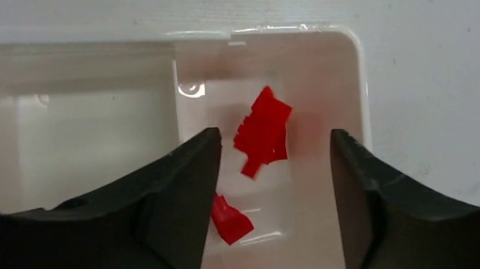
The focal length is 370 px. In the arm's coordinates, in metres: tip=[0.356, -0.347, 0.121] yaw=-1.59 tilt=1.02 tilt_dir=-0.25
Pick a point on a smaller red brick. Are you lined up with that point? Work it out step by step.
Smaller red brick: pixel (230, 220)
Going straight down, the gripper lands at: (232, 134)
Gap right in the image: about -0.003 m
Gap up in the image: about -0.054 m
Image right, in the arm's axes = (cos(yaw), sin(yaw)) = (cos(-1.59), sin(-1.59)) = (-0.019, -1.000)
Image up, in the arm's axes = (-sin(yaw), cos(yaw)) = (1.000, -0.019)
Move = gap right * image right + gap up * image up = -0.003 * (-0.019, -1.000) + (-0.054) * (1.000, -0.019) = (-0.054, 0.004) m
Target = tip + move = (0.356, -0.347) + (-0.054, 0.004) = (0.302, -0.343) m
Length of the move = sqrt((-0.054)^2 + 0.004^2) = 0.054 m
Lined up (within 0.02 m)? 0.054 >= 0.02, so no
